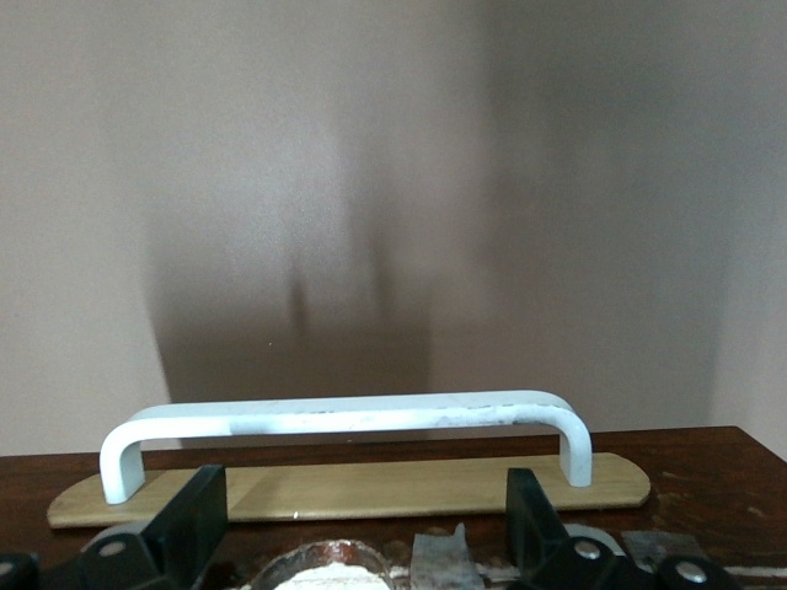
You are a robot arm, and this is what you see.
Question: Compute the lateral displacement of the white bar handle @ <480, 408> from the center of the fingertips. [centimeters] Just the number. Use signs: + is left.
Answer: -3.7

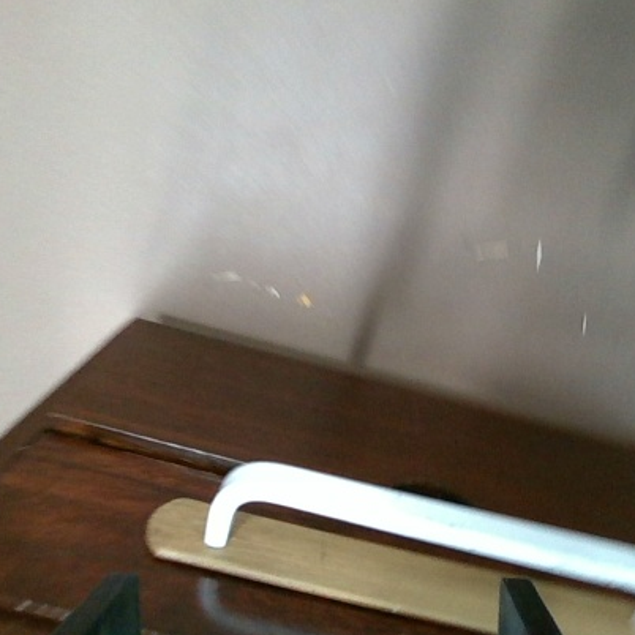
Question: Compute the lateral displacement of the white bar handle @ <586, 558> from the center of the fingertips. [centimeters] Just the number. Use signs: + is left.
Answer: -8.4

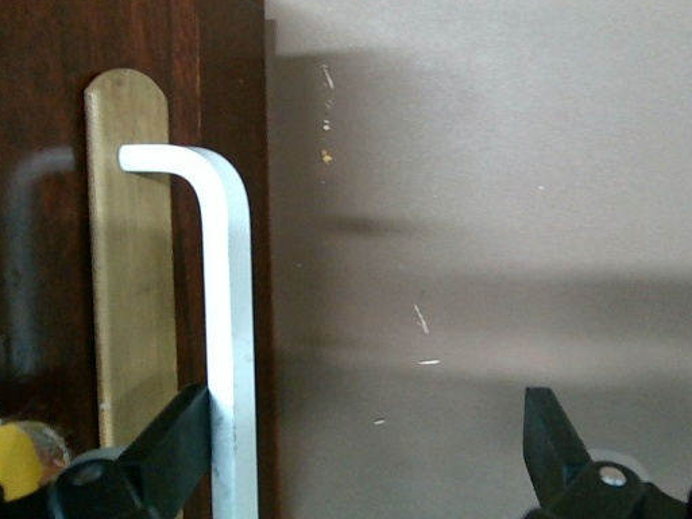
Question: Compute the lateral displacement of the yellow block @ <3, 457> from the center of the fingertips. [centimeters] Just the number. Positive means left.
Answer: +8.3

